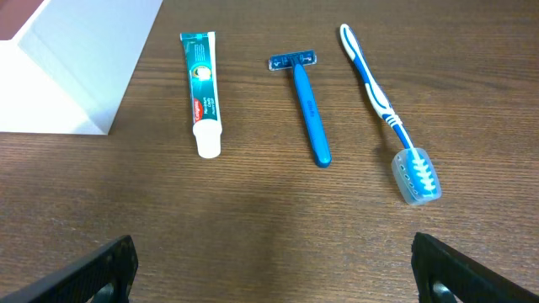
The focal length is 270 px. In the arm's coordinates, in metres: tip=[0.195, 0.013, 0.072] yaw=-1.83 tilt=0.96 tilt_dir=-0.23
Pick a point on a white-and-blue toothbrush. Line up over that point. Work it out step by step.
White-and-blue toothbrush: at (414, 172)
Spot straight below the gripper: (272, 276)
Offset right in the picture ≈ 0.092 m
Offset up in the picture ≈ 0.059 m
Picture right, in the arm's axes = (cos(yaw), sin(yaw)) = (cos(-1.83), sin(-1.83)) = (-0.256, -0.967)
Picture up, in the arm's axes = (-sin(yaw), cos(yaw)) = (0.967, -0.256)
Move = offset right * picture right + offset up * picture up = 0.092 * (-0.256, -0.967) + 0.059 * (0.967, -0.256) = (0.034, -0.104) m
New position = tip + move = (0.195, 0.013) + (0.034, -0.104) = (0.229, -0.091) m
Length of the move = sqrt(0.034^2 + (-0.104)^2) = 0.109 m
Lined up before the move (within 0.02 m)? 0.109 >= 0.02, so no
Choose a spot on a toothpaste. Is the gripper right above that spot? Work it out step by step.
Toothpaste: at (199, 41)
Spot straight below the gripper: (272, 276)
Offset right in the picture ≈ -0.070 m
Offset up in the picture ≈ 0.205 m
Picture right, in the arm's axes = (cos(yaw), sin(yaw)) = (cos(-1.83), sin(-1.83)) = (-0.256, -0.967)
Picture up, in the arm's axes = (-sin(yaw), cos(yaw)) = (0.967, -0.256)
Move = offset right * picture right + offset up * picture up = -0.070 * (-0.256, -0.967) + 0.205 * (0.967, -0.256) = (0.216, 0.015) m
New position = tip + move = (0.195, 0.013) + (0.216, 0.015) = (0.411, 0.028) m
Length of the move = sqrt(0.216^2 + 0.015^2) = 0.217 m
Lined up (within 0.02 m)? 0.217 >= 0.02, so no
